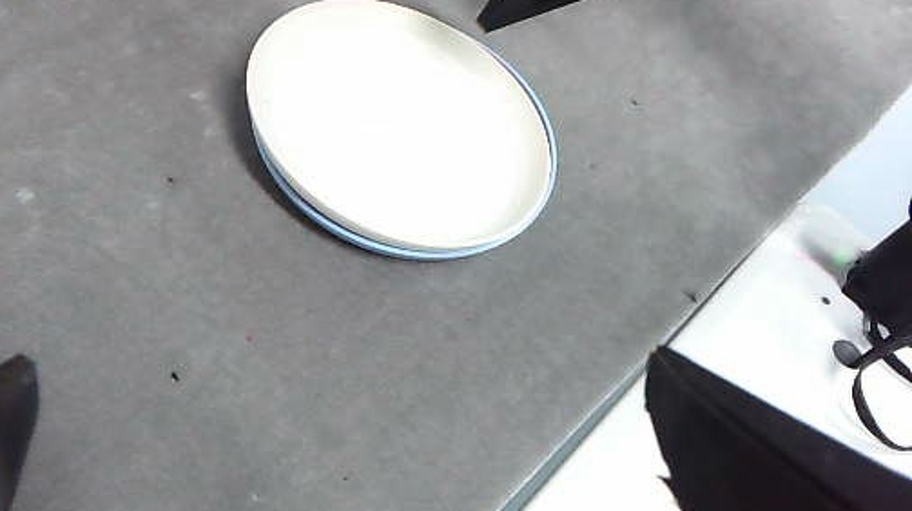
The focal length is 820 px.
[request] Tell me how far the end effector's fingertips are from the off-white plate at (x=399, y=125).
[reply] 0.42 m
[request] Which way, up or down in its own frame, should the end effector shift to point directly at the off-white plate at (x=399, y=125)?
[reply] down
